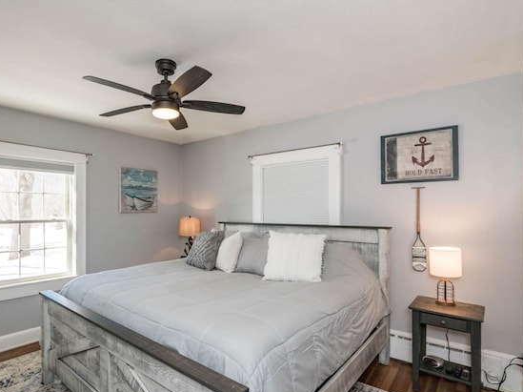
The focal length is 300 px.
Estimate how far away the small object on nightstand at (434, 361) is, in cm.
246.3
